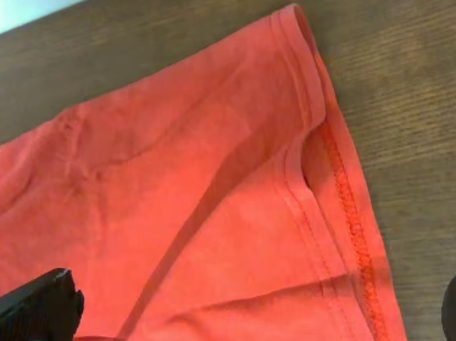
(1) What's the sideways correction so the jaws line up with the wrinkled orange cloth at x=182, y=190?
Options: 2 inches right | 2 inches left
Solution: 2 inches left
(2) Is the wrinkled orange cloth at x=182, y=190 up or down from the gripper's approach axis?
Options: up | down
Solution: down
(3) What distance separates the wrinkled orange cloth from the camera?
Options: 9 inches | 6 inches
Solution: 9 inches
